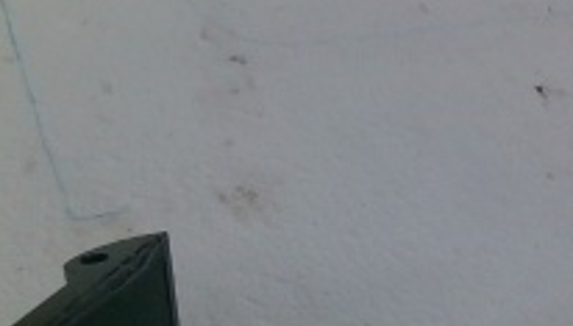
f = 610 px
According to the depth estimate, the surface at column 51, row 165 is 17.5 centimetres from the camera.
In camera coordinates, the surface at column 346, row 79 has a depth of 21.4 centimetres.
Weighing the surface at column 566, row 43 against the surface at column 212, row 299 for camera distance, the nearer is the surface at column 212, row 299.
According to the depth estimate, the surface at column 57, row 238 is 16.1 centimetres from the camera.
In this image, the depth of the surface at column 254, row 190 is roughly 17.8 centimetres.
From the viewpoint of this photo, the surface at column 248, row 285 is 15.9 centimetres away.
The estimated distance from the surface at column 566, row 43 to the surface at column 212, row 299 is 18.9 centimetres.
